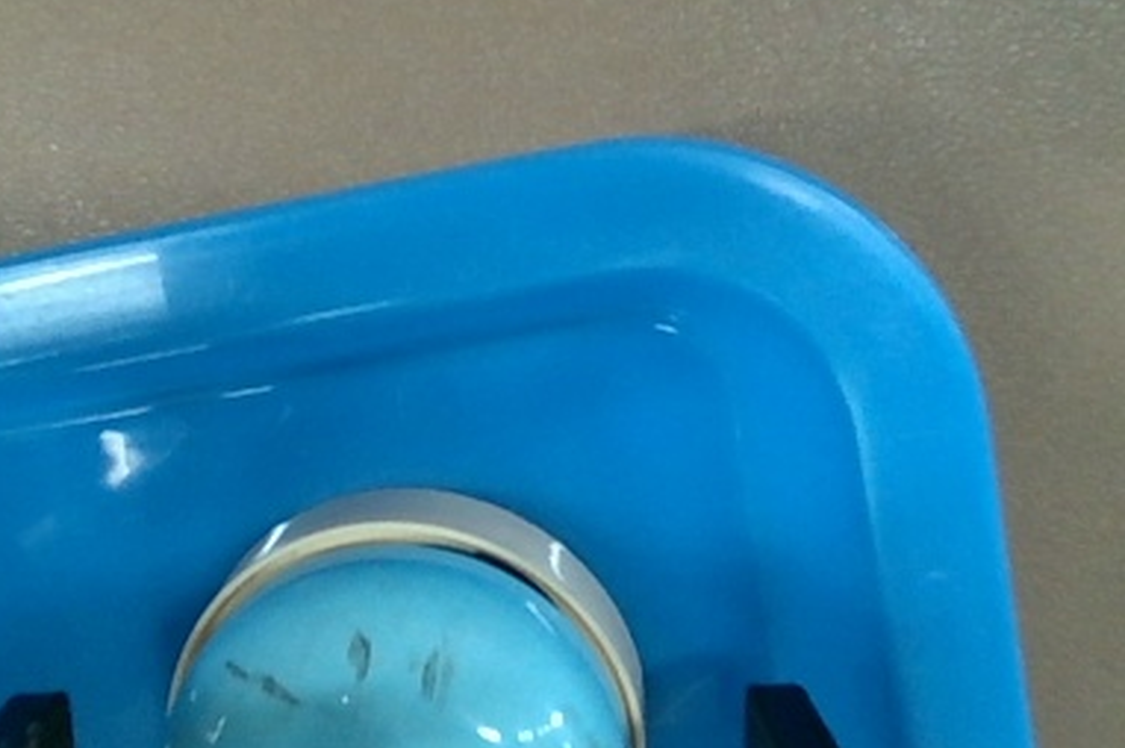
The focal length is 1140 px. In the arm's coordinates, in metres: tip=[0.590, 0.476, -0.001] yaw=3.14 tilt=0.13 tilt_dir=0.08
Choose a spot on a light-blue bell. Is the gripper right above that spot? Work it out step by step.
Light-blue bell: at (407, 743)
Where the gripper would land: (409, 708)
Offset right in the image ~ 0.007 m
Offset up in the image ~ 0.016 m, after correcting for the viewing angle (in raw pixels, the point is below the landing spot)
Image right, in the arm's axes = (cos(yaw), sin(yaw)) = (cos(3.14), sin(3.14)) = (-1.000, 0.002)
Image up, in the arm's axes = (-sin(yaw), cos(yaw)) = (-0.002, -1.000)
Move = offset right * image right + offset up * image up = 0.007 * (-1.000, 0.002) + 0.016 * (-0.002, -1.000) = (-0.007, -0.016) m
New position = tip + move = (0.590, 0.476) + (-0.007, -0.016) = (0.583, 0.460) m
Distance to move = sqrt((-0.007)**2 + (-0.016)**2) = 0.017 m
Lined up (within 0.02 m)? 0.017 < 0.02, so yes
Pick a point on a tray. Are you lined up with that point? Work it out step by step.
Tray: at (416, 248)
Where the gripper would land: (409, 708)
Offset right in the image ~ 0.008 m
Offset up in the image ~ 0.069 m
Image right, in the arm's axes = (cos(yaw), sin(yaw)) = (cos(3.14), sin(3.14)) = (-1.000, 0.002)
Image up, in the arm's axes = (-sin(yaw), cos(yaw)) = (-0.002, -1.000)
Move = offset right * image right + offset up * image up = 0.008 * (-1.000, 0.002) + 0.069 * (-0.002, -1.000) = (-0.008, -0.069) m
New position = tip + move = (0.590, 0.476) + (-0.008, -0.069) = (0.582, 0.407) m
Distance to move = sqrt((-0.008)**2 + (-0.069)**2) = 0.069 m
Lined up (within 0.02 m)? 0.069 >= 0.02, so no
